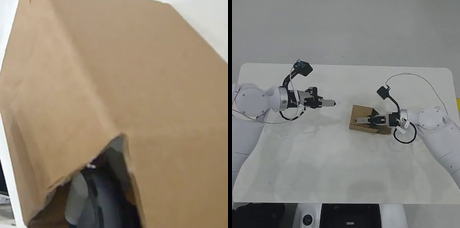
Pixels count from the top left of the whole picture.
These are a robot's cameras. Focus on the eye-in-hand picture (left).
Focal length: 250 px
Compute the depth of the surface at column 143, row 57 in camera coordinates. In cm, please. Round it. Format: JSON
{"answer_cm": 9}
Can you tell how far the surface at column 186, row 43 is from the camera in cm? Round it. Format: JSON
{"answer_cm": 12}
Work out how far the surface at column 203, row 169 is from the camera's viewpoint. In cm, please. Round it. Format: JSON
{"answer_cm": 7}
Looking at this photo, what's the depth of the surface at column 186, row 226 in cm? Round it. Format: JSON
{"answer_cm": 7}
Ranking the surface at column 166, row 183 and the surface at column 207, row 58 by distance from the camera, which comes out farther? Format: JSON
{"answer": "surface at column 207, row 58"}
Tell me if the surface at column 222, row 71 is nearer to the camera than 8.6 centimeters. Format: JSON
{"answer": false}
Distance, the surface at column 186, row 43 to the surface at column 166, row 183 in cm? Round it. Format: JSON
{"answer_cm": 7}
